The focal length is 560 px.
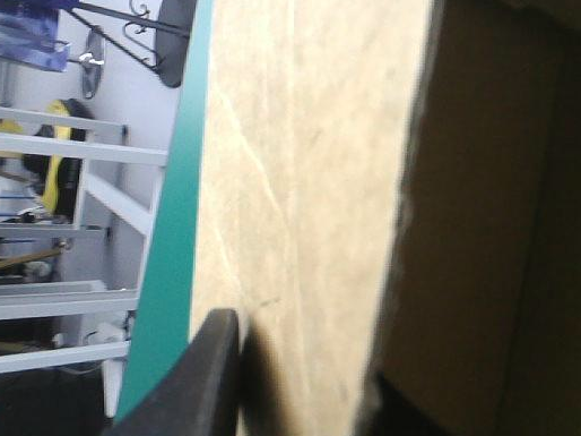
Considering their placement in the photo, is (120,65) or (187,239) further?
(120,65)

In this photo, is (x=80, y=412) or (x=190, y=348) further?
(x=80, y=412)

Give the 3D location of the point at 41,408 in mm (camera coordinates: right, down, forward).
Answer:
(-1265, 964, 2859)

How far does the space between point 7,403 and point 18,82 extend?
13.215 ft

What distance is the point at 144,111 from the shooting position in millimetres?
3596

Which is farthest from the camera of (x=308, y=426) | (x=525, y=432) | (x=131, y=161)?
(x=131, y=161)

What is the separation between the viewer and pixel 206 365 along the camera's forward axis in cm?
9.1

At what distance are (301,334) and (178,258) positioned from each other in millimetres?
519

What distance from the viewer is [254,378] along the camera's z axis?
10.1cm

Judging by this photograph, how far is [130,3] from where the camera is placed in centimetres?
357.8

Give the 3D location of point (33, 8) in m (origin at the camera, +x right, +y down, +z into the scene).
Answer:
(-1.353, -1.103, 2.895)

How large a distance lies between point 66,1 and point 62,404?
2.14m

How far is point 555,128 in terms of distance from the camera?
24.7cm

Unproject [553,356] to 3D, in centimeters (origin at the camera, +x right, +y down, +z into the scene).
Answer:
(11.0, 5.8, 24.3)

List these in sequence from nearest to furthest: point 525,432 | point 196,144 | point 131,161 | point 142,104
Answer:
point 525,432, point 196,144, point 131,161, point 142,104

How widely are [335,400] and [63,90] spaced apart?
17.641 feet

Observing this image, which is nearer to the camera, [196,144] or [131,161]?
[196,144]

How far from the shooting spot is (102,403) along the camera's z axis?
10.127 ft

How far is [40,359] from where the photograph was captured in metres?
2.57

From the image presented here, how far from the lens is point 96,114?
438.4cm

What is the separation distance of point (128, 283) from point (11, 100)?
325.8cm

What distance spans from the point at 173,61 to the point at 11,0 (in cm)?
89.2

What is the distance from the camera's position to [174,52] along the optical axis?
329.0cm
